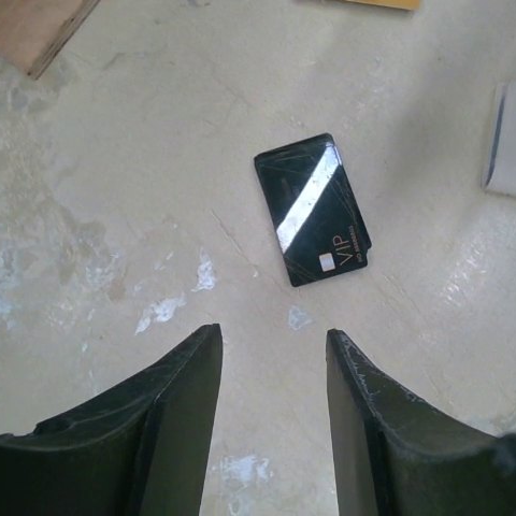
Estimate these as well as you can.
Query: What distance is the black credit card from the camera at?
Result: roughly 0.311 m
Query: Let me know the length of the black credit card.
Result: roughly 0.094 m
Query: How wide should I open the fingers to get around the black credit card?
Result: roughly 0.057 m
